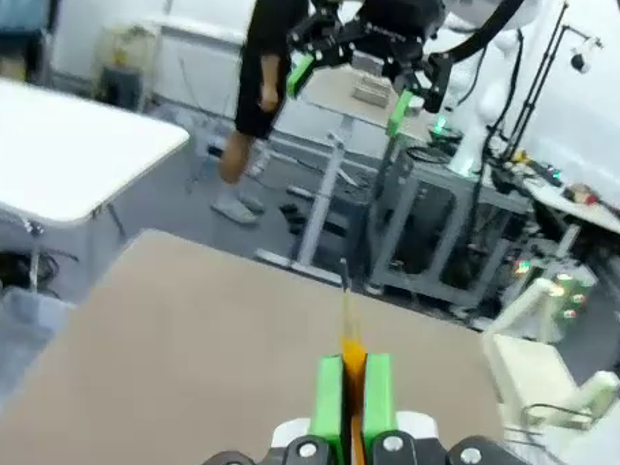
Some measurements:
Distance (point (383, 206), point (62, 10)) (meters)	3.14
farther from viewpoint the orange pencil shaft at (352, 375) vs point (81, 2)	point (81, 2)
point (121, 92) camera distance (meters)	3.43
